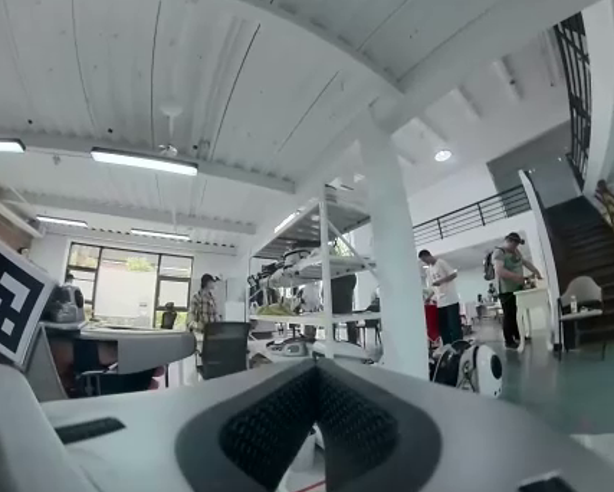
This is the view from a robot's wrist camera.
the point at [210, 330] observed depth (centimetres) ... 184
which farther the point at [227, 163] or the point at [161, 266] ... point at [161, 266]
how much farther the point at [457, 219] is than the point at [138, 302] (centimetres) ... 90
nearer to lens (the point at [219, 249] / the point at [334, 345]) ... point at [334, 345]
